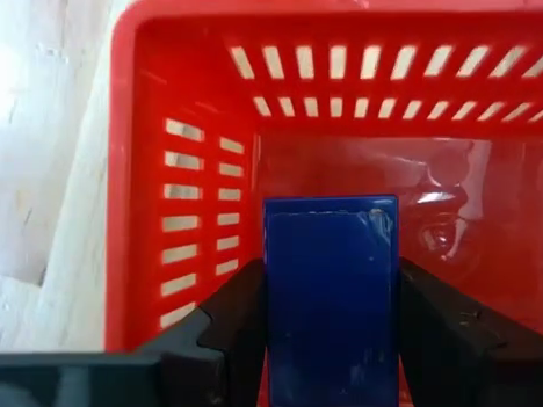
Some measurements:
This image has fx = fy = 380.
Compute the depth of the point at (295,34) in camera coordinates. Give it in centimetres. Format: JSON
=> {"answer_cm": 7.1}
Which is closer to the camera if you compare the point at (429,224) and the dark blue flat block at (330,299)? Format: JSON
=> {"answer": "dark blue flat block at (330,299)"}
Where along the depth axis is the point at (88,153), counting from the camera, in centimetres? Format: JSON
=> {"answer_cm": 13.3}
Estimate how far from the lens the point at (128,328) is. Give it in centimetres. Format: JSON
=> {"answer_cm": 7.4}
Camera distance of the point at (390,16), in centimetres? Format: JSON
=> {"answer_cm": 6.3}
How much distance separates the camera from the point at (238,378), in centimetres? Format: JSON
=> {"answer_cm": 6.5}
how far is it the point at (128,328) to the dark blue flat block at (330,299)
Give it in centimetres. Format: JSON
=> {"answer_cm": 4.4}
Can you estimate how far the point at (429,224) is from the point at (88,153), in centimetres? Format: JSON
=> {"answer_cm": 11.7}
